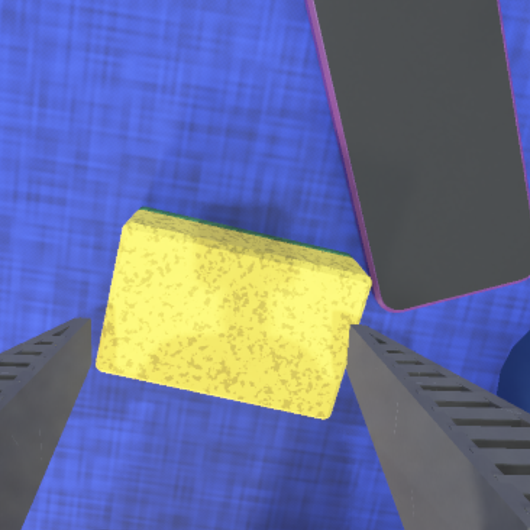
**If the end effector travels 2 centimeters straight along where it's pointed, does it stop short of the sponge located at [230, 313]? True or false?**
True

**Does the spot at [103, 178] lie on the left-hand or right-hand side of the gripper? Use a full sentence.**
The side of the gripper that the spot at [103, 178] is on is the left.

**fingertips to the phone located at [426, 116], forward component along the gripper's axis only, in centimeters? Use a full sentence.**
The approach depth from the fingertips to the phone located at [426, 116] is about 5.5 centimeters.

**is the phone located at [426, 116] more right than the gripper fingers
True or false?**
True

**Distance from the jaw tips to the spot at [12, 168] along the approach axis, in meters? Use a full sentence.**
Measured along the approach axis, the fingertips are short of the spot at [12, 168] by 0.064 meters.

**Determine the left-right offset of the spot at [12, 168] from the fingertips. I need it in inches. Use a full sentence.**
Measured sideways from the fingers, the position of the spot at [12, 168] is 3.5 inches left.

